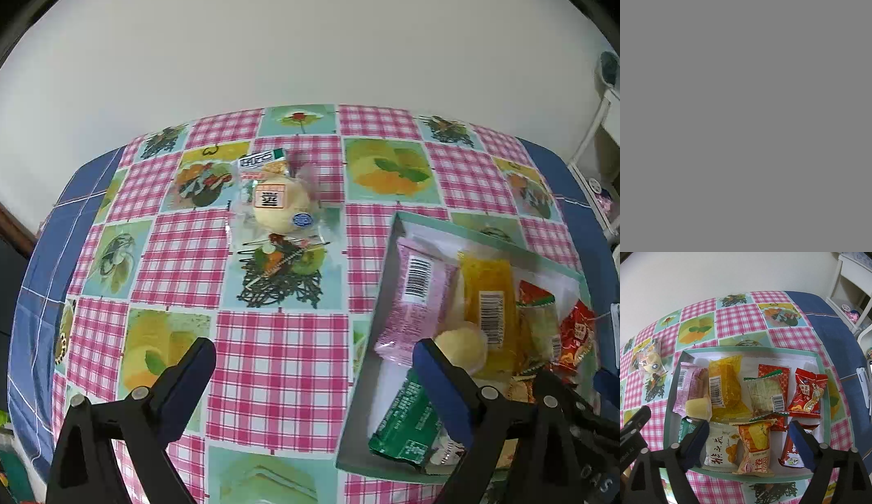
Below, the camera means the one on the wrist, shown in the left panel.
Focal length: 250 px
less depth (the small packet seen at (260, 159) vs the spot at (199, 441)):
the spot at (199, 441)
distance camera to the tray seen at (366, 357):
7in
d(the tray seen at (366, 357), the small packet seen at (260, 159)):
10in
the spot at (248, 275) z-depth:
10in
